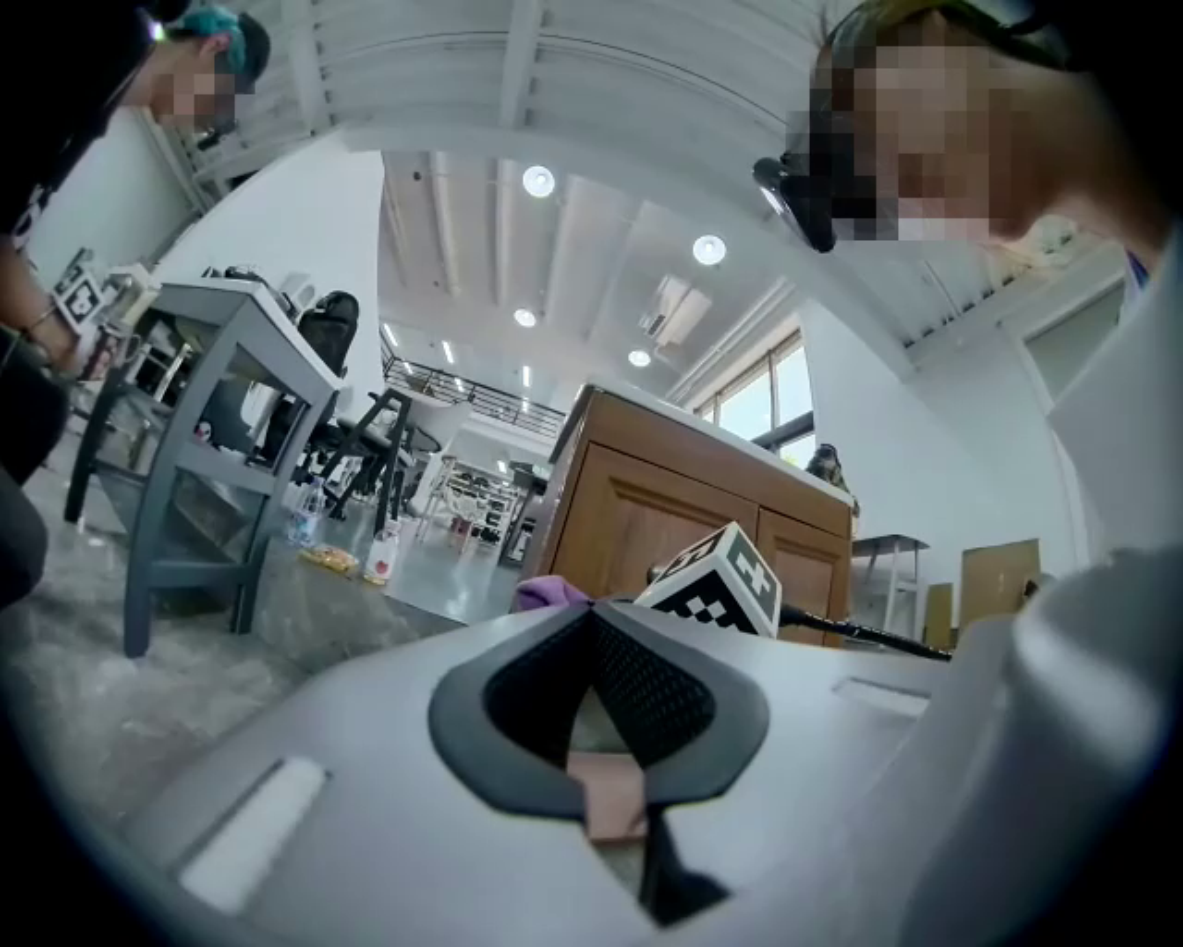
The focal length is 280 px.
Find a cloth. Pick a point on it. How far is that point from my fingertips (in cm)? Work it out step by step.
Where the fingertips would meet: pixel (609, 594), depth ≈ 11.0 cm
Cloth: pixel (548, 590), depth ≈ 24.2 cm
Forward = object depth - fingertip depth = 24.2 - 11.0 = 13.2 cm
Right of the fingertips ≈ -4.7 cm
Down from the fingertips ≈ 6.2 cm
Distance = √(forward² + right² + down²) = √(13.2² + (-4.7)² + 6.2²) = 15.3 cm
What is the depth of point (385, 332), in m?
5.93
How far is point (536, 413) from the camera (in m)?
7.29
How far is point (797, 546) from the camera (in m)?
0.40
